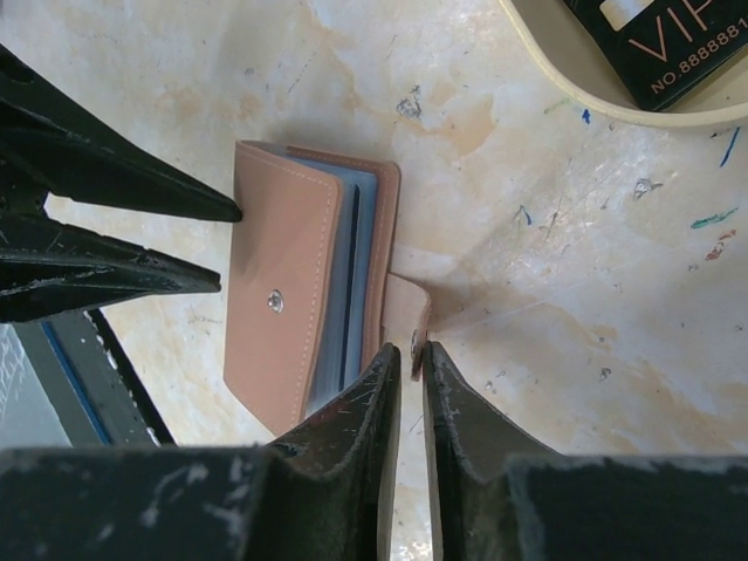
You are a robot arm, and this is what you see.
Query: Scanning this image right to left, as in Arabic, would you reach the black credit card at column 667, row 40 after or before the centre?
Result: Before.
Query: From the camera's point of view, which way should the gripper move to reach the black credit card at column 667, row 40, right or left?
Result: Right.
